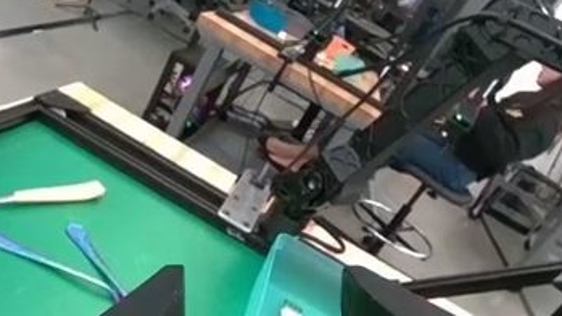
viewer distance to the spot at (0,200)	0.49m
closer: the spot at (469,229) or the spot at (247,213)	the spot at (247,213)
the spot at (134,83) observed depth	3.23m
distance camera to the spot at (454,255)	3.34m
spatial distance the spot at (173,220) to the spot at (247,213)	0.11m
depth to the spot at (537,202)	4.35m
